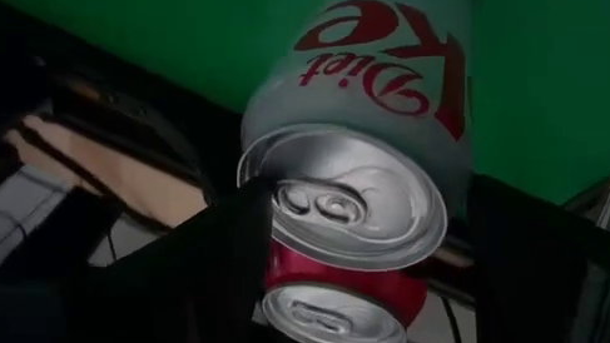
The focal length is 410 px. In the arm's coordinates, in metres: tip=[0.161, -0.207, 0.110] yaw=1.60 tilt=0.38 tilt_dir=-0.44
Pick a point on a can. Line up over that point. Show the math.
Can: at (356, 127)
Going straight down, the gripper lands at: (367, 196)
Gap right in the image ≈ -0.003 m
Gap up in the image ≈ 0.025 m
Image right, in the arm's axes = (cos(yaw), sin(yaw)) = (cos(1.60), sin(1.60)) = (-0.029, 1.000)
Image up, in the arm's axes = (-sin(yaw), cos(yaw)) = (-1.000, -0.029)
Move = gap right * image right + gap up * image up = -0.003 * (-0.029, 1.000) + 0.025 * (-1.000, -0.029) = (-0.025, -0.004) m
Goal = tip + move = (0.161, -0.207) + (-0.025, -0.004) = (0.136, -0.211) m
Distance to move = sqrt((-0.025)^2 + (-0.004)^2) = 0.025 m
Lined up to begin with (within 0.02 m)? 0.025 >= 0.02, so no
